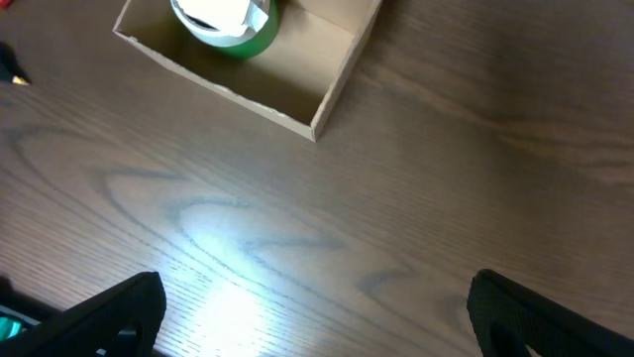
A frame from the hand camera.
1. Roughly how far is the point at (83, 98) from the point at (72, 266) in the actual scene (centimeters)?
19.5 centimeters
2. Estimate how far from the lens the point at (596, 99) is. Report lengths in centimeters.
35.7 centimeters
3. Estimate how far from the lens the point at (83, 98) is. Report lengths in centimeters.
36.9 centimeters
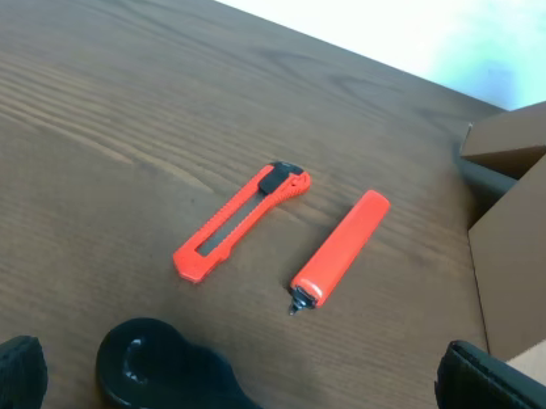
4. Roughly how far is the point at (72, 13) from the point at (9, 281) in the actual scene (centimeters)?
32.3 centimeters
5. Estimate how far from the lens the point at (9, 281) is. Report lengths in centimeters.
22.0 centimeters
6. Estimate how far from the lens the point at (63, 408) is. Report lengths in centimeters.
18.9 centimeters
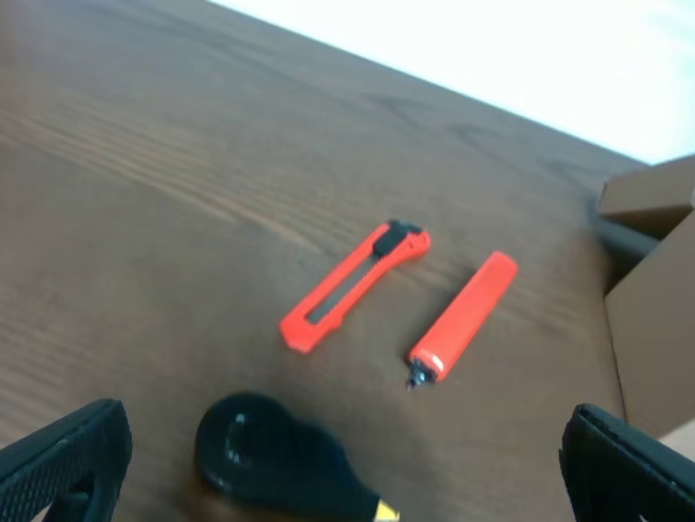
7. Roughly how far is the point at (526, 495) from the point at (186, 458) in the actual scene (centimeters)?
17.2 centimeters
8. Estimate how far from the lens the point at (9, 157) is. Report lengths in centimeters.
30.4 centimeters
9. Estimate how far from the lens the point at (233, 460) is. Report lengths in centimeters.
19.9 centimeters
